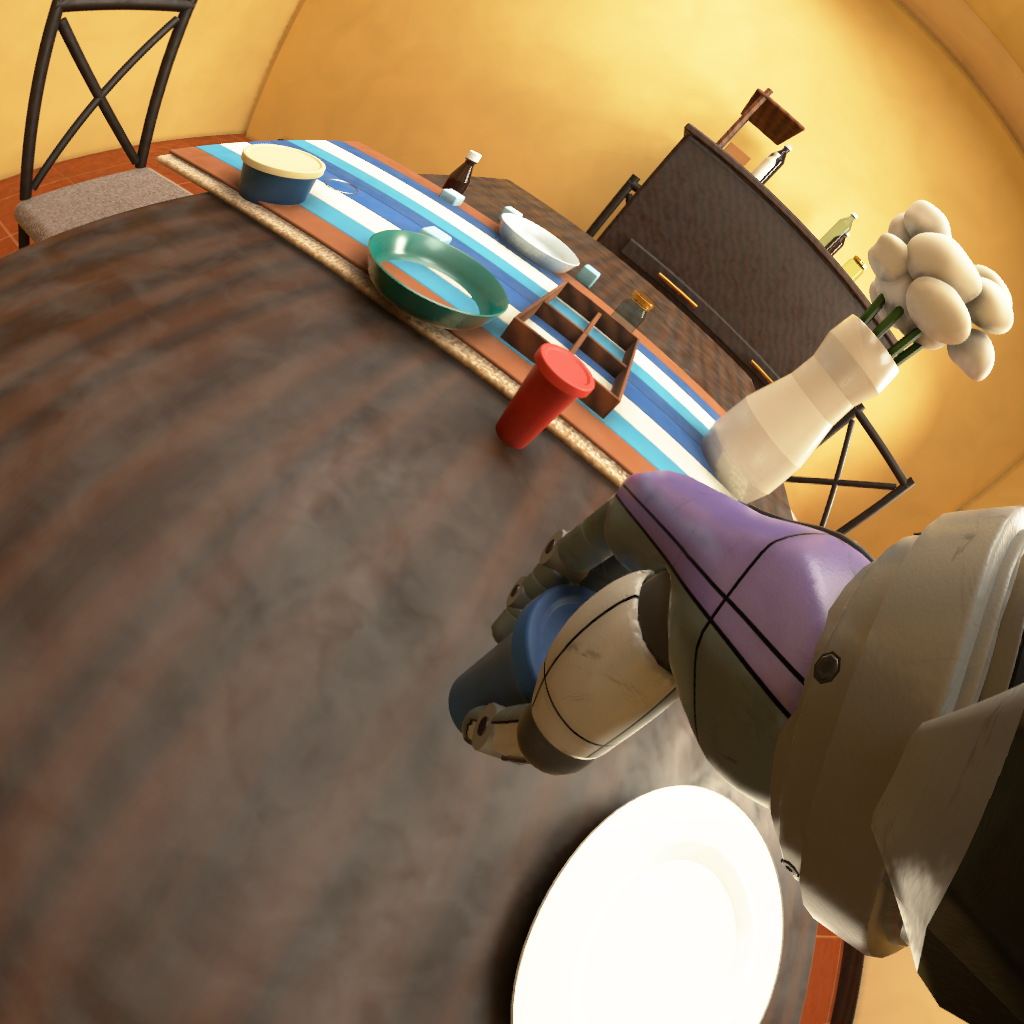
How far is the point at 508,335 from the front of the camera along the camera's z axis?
45.7 centimetres

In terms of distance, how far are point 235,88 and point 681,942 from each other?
407.4 centimetres

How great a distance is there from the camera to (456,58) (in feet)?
5.485

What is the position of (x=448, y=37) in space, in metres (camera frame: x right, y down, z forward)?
(-0.351, -2.625, 1.587)

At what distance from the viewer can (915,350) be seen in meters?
0.396

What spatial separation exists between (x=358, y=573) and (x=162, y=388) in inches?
7.11

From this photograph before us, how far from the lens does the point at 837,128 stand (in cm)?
131.9

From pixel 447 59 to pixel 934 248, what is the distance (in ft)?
9.020

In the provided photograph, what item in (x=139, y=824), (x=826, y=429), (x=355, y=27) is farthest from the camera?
(x=355, y=27)

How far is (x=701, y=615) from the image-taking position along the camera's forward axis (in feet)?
0.225

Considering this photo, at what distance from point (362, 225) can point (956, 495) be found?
3623 millimetres

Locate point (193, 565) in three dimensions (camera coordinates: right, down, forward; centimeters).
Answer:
(-16.2, 2.7, 19.7)

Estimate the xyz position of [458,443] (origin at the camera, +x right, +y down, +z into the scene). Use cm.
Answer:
(-4.2, -5.3, 35.8)

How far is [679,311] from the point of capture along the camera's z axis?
1225 mm

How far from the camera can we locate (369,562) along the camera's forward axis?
0.848ft

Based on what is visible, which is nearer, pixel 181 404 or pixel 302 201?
pixel 181 404

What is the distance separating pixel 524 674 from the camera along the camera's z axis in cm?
13.7

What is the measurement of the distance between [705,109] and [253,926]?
9.159ft

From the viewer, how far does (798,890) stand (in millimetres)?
273

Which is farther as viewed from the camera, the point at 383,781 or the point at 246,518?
the point at 246,518

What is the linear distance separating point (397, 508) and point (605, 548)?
0.175m

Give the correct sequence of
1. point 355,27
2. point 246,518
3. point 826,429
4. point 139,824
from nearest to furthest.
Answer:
point 139,824 → point 246,518 → point 826,429 → point 355,27
